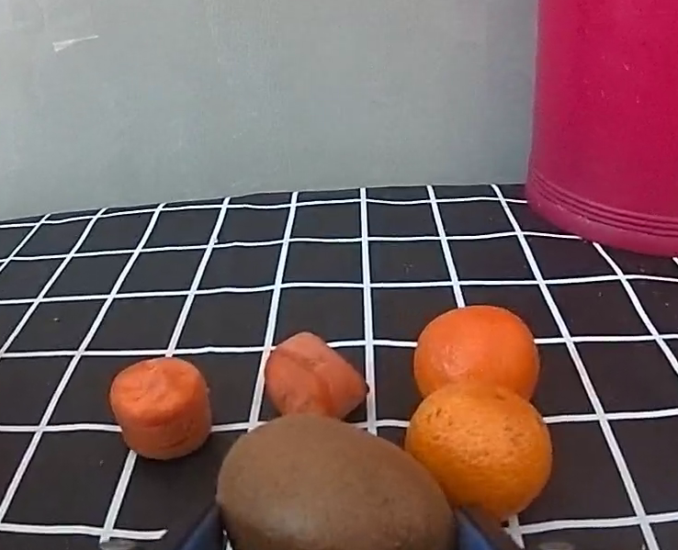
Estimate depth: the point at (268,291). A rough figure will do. 30 centimeters
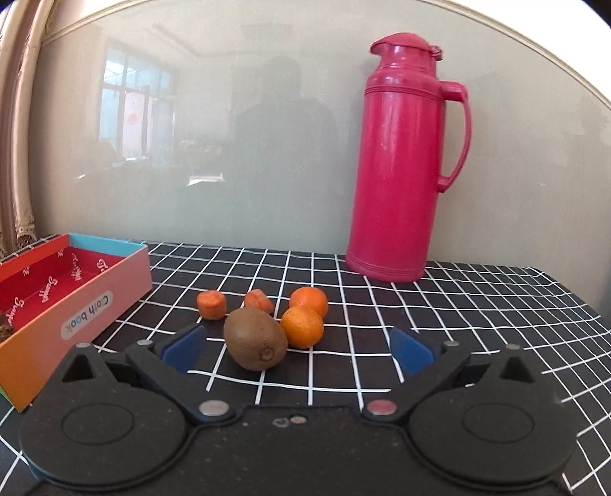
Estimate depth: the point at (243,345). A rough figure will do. 20 centimeters
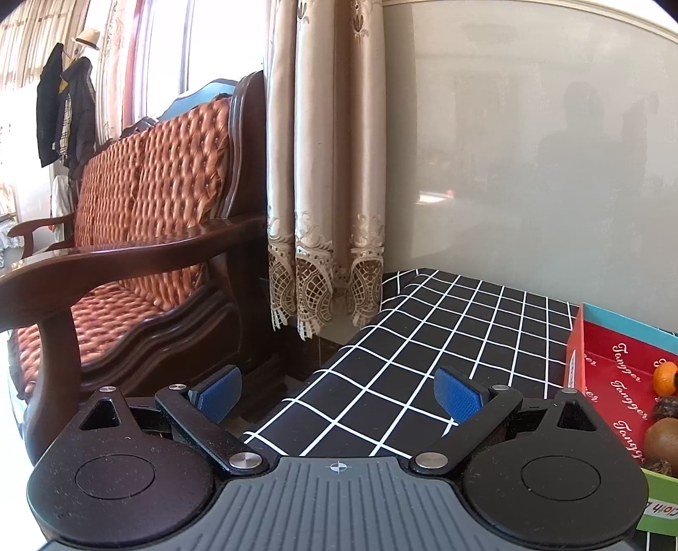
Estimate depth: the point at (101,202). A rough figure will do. 101 centimeters
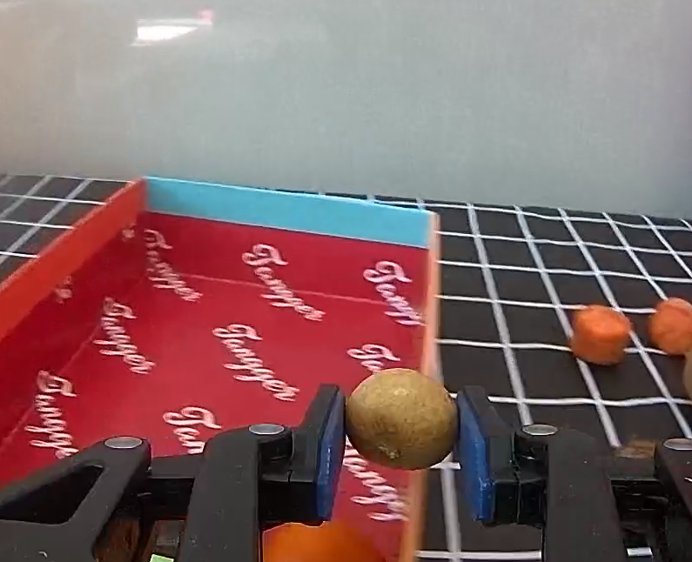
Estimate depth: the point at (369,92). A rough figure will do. 52 centimeters
